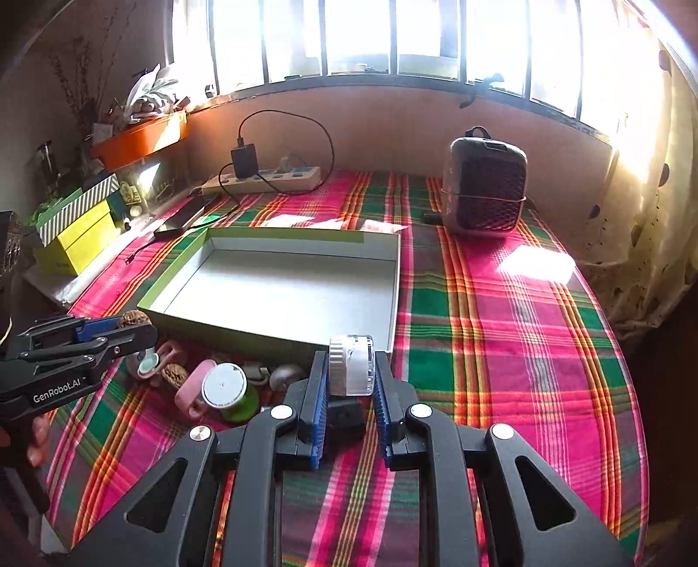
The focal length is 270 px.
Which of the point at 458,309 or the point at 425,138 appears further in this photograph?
the point at 425,138

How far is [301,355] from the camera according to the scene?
7.32 inches

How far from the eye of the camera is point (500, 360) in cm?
19.3

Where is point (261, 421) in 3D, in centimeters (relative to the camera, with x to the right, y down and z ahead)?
(-2.5, 3.8, 7.0)

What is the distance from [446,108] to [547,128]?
22.6 cm

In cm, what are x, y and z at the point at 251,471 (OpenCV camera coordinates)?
(-2.2, 4.2, 5.0)

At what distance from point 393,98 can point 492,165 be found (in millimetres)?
289

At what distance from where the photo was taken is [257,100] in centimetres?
46.2

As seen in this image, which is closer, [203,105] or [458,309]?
[458,309]

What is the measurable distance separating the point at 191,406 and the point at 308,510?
0.372ft

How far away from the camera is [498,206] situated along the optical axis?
287 mm

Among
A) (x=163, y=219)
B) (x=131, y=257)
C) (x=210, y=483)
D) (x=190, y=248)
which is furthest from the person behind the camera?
(x=163, y=219)

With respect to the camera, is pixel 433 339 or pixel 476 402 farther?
pixel 433 339

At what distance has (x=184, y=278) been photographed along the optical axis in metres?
0.27

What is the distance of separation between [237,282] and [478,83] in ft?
1.79

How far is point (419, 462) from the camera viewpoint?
2.49 inches

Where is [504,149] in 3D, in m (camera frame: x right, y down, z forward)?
(0.189, -0.172, 0.249)

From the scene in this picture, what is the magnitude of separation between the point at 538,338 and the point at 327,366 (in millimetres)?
213

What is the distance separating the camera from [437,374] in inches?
7.48

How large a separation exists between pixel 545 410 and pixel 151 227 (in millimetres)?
638

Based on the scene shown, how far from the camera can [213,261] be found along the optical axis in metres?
0.31

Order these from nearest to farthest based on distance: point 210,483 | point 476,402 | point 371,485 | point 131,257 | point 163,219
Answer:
point 210,483, point 371,485, point 476,402, point 131,257, point 163,219

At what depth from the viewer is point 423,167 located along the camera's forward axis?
1.649 feet
